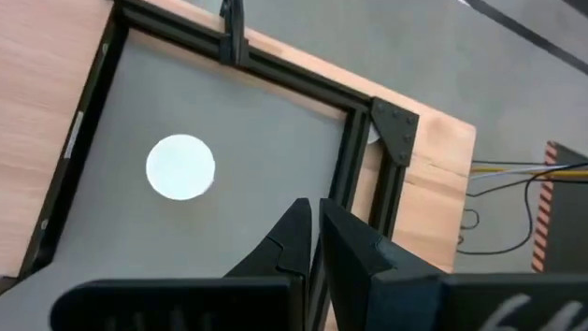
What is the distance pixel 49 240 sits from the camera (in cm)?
22.1

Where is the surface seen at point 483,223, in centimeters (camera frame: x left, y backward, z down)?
(-86.9, -139.6, 26.3)

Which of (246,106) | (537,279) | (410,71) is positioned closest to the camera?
(537,279)

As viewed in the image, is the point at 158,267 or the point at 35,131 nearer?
the point at 35,131

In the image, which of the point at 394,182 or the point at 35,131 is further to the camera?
the point at 394,182

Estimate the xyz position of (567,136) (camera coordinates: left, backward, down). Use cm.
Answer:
(-149.9, -166.3, -15.6)

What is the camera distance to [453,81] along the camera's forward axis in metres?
1.417

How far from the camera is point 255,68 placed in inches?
10.82

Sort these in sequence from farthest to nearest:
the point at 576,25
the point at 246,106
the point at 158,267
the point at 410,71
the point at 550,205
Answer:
the point at 576,25, the point at 550,205, the point at 410,71, the point at 246,106, the point at 158,267

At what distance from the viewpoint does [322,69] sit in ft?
1.019

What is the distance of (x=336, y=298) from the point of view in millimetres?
84

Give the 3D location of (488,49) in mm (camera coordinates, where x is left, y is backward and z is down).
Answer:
(-964, -1502, -577)

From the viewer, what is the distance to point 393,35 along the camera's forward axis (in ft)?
4.328

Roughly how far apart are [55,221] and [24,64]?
0.363 feet

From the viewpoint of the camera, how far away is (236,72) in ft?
0.930

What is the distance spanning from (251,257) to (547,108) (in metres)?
2.093

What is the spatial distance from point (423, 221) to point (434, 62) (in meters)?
1.267

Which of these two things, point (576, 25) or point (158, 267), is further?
point (576, 25)

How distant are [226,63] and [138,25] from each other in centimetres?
7.7

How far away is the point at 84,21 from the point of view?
0.206m

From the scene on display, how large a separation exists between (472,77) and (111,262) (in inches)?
64.99

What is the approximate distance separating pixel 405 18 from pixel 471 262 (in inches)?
44.34

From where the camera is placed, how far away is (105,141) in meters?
0.244
